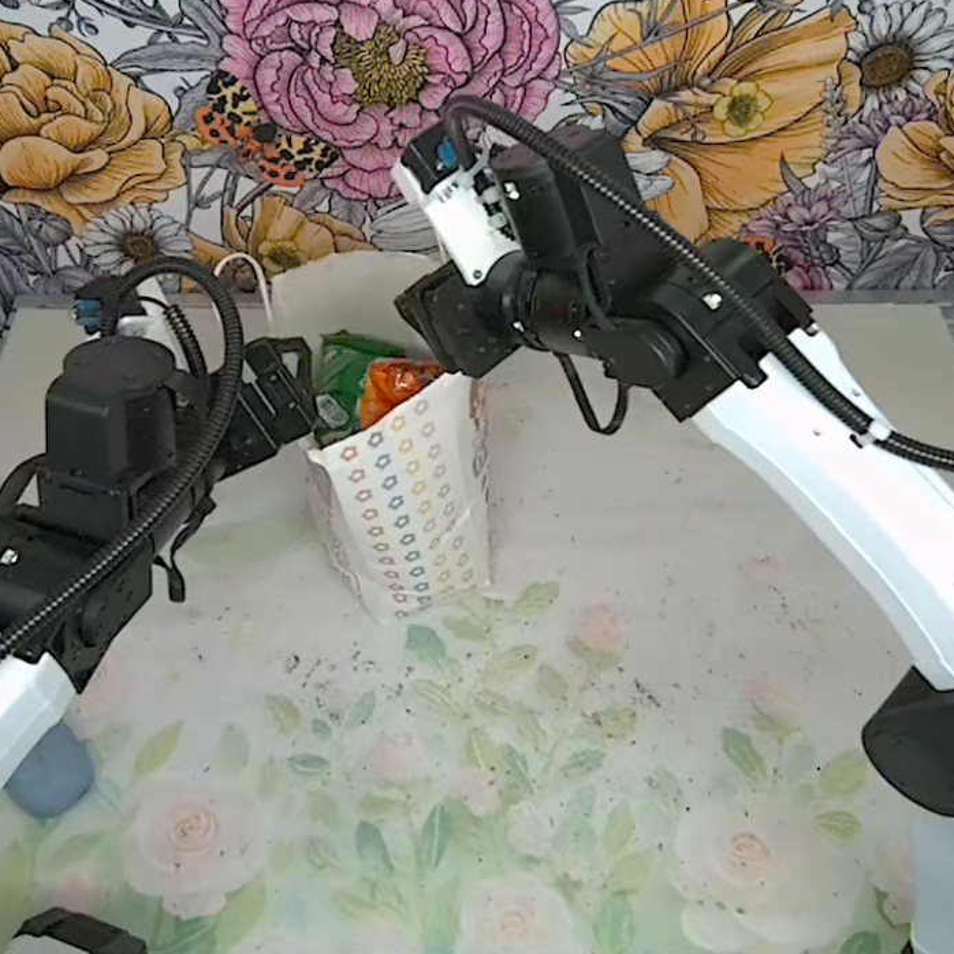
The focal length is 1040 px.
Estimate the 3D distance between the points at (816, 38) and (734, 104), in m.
0.098
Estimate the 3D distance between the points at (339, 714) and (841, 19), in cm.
80.8
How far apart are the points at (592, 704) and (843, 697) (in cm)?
22.5
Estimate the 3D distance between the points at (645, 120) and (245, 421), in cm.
63.9
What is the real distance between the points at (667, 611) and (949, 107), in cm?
60.3
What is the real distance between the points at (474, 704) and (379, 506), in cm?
22.1
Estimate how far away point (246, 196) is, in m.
1.167
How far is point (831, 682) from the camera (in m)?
0.939
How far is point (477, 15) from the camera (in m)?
0.998
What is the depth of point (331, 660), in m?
0.948
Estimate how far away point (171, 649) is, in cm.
95.4
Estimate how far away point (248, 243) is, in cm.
121.8
